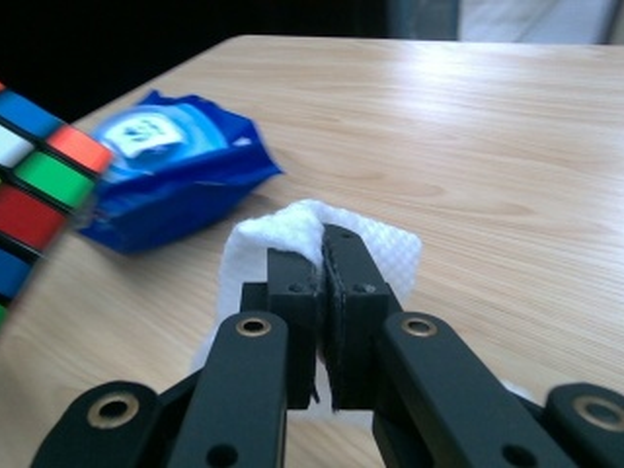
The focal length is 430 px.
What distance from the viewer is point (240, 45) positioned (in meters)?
0.583

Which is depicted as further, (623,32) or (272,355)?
(623,32)

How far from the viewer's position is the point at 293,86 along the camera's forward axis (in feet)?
1.445

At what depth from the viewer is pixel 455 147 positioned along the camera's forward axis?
30.9 cm

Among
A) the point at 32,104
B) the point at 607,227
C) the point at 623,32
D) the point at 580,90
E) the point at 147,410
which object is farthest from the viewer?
the point at 623,32

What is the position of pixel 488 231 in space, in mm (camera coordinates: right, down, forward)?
(96, -2, 241)

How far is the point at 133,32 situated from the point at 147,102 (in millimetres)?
879

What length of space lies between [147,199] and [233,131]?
0.092 meters

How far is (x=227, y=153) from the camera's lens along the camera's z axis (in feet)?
0.845

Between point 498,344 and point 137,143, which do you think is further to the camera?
point 137,143

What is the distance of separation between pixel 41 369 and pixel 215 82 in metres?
0.371

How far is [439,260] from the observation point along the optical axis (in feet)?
0.758

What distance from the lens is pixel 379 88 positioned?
0.403 metres

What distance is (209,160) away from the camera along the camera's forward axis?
0.254 meters

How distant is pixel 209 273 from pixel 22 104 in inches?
5.77

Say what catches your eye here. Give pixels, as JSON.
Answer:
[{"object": "wipe", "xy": [293, 238]}]

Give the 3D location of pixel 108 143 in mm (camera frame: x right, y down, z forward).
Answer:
(-153, -68, 306)

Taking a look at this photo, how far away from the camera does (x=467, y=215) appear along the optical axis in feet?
0.832
